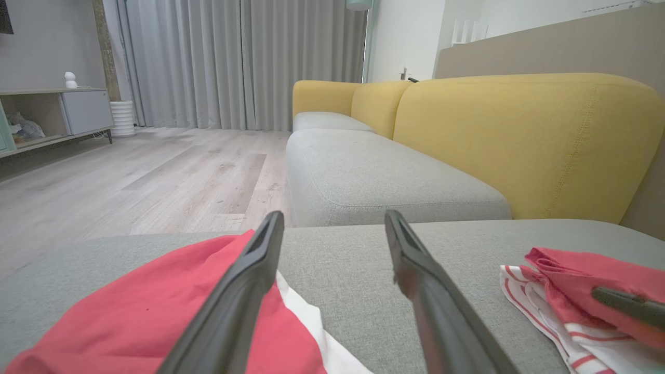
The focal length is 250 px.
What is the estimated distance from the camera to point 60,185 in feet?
4.489

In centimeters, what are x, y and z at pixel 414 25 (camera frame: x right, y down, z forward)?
(64.0, -137.2, 196.6)

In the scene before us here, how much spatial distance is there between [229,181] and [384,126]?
108.5cm

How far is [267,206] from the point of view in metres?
1.299

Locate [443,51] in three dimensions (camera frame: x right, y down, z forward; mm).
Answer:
(721, -959, 1626)

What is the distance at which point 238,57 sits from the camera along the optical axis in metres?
3.090

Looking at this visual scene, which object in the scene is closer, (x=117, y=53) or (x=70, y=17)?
(x=70, y=17)

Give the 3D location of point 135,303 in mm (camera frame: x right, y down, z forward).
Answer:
(-153, 82, 191)

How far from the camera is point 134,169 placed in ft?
5.522

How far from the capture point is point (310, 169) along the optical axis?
2.708 ft

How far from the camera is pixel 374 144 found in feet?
3.598

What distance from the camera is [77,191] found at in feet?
4.274

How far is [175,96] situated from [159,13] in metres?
0.917

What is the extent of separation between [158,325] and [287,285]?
11.3cm

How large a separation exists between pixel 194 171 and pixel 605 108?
1.976m

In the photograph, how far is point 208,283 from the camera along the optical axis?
0.670 feet

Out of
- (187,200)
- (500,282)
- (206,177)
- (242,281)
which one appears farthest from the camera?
(206,177)

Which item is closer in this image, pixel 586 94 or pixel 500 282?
pixel 500 282

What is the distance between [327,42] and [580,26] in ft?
9.452

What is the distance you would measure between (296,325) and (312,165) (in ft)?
2.212

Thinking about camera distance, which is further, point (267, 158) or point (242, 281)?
point (267, 158)

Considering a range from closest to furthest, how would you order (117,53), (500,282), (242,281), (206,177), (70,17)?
(242,281)
(500,282)
(206,177)
(70,17)
(117,53)

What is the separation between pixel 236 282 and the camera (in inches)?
2.81
